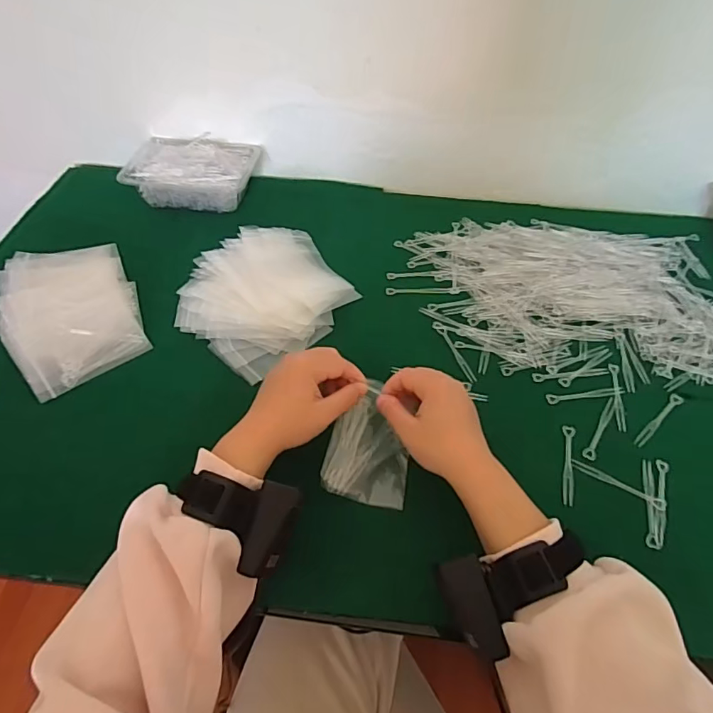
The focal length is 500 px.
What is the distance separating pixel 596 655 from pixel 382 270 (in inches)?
18.48

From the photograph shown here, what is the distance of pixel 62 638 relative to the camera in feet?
1.114

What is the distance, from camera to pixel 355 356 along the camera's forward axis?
572 mm

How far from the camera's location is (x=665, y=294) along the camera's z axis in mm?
613

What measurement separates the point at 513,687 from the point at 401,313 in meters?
0.385

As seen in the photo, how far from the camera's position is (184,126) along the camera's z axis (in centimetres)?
75.2

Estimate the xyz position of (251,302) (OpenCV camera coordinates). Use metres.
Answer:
(-0.121, -0.062, 0.577)

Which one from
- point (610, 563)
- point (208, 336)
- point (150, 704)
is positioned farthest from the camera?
point (208, 336)

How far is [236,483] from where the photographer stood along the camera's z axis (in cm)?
39.0

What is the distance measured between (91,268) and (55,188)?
9.88 inches

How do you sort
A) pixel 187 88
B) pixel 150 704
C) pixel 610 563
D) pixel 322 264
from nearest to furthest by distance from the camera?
1. pixel 150 704
2. pixel 610 563
3. pixel 322 264
4. pixel 187 88

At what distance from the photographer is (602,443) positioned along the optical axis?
498 millimetres

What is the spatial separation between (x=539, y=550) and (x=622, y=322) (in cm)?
35.1

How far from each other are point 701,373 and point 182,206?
692 millimetres

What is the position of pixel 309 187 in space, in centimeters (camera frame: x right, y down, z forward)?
(-7.2, -26.1, 77.6)

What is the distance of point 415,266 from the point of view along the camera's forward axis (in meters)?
0.665

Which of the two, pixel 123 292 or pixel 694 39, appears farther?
pixel 694 39

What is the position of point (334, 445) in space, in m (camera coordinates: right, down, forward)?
(-0.020, 0.082, 0.461)

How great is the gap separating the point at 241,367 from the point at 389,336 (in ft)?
0.565

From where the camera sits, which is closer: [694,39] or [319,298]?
[319,298]

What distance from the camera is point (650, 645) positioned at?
0.327 metres

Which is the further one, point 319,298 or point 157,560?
point 319,298

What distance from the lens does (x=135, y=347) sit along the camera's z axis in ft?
1.817
